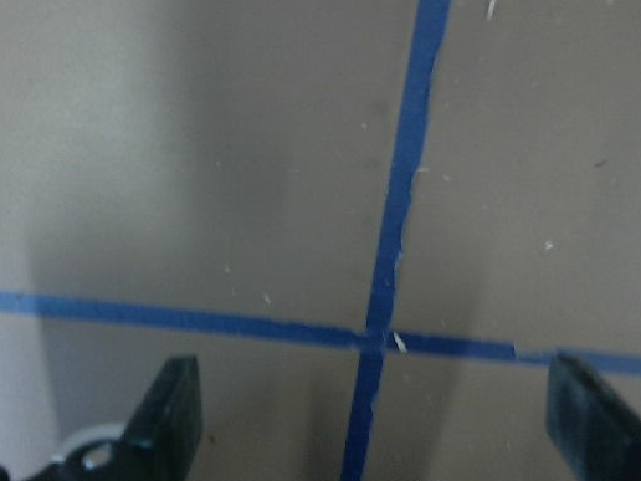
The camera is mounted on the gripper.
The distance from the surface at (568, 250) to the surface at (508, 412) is 0.08 m.
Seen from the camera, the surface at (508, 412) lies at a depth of 0.24 m.
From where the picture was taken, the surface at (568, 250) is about 0.21 m away.
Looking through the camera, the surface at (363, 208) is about 0.21 m away.
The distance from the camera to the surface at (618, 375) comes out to 0.23 m.
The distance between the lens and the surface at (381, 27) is 0.18 m.
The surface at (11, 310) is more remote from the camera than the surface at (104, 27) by 0.05 m.
